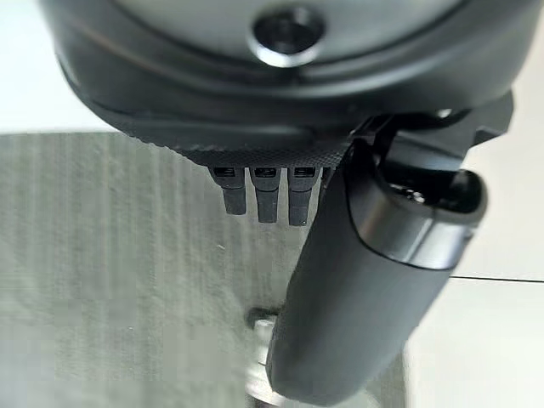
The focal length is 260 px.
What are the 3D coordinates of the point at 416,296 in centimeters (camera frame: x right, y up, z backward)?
(2.9, -1.8, -5.7)

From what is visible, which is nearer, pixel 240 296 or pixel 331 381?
pixel 331 381

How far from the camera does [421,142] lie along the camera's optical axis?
0.176ft

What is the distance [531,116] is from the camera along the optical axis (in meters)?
0.37

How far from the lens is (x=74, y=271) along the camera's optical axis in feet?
1.77

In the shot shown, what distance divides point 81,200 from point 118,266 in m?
0.16

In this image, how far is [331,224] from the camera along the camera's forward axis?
5.8 cm

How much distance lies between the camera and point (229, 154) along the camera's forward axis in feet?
0.31

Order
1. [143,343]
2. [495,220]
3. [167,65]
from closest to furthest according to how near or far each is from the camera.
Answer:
[167,65], [495,220], [143,343]

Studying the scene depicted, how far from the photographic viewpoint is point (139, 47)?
1.67 inches

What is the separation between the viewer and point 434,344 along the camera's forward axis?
22.51 inches

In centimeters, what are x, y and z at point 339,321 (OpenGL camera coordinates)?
(1.3, -2.6, -6.2)

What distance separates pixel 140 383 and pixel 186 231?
32.9 cm

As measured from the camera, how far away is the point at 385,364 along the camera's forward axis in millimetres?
70

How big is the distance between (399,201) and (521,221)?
1.582 ft

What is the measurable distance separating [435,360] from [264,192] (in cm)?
63.2

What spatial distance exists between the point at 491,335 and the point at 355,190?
56.4cm

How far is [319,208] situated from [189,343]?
2.003 feet

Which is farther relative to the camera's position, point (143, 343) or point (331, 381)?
point (143, 343)

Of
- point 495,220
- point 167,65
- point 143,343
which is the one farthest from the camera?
point 143,343

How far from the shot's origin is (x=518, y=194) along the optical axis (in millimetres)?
395

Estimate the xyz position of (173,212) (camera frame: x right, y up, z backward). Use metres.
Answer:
(-0.249, 0.004, -0.579)

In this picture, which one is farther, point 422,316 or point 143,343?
point 143,343
